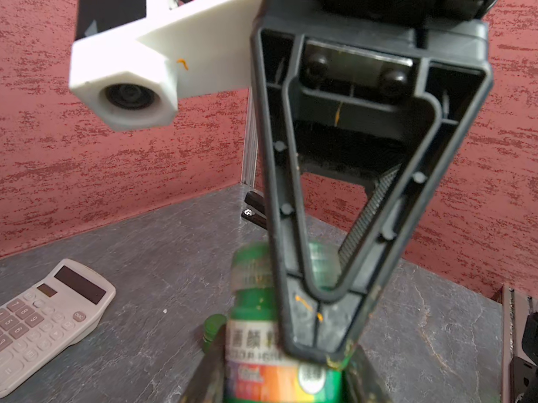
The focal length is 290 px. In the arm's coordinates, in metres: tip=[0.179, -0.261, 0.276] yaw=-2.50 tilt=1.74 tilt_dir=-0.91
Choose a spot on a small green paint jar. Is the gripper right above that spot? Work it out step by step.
Small green paint jar: at (267, 381)
Spot straight below the gripper: (283, 336)
Offset right in the picture ≈ -0.006 m
Offset up in the picture ≈ -0.026 m
Picture right, in the arm's axes = (cos(yaw), sin(yaw)) = (cos(-2.50), sin(-2.50)) = (-0.801, -0.598)
Picture up, in the arm's axes = (-sin(yaw), cos(yaw)) = (0.598, -0.801)
Move = offset right * picture right + offset up * picture up = -0.006 * (-0.801, -0.598) + (-0.026) * (0.598, -0.801) = (-0.011, 0.024) m
Goal = tip + move = (0.179, -0.261) + (-0.011, 0.024) = (0.168, -0.237) m
Distance to move = sqrt((-0.011)^2 + 0.024^2) = 0.026 m
Lined up (within 0.02 m)? 0.026 >= 0.02, so no
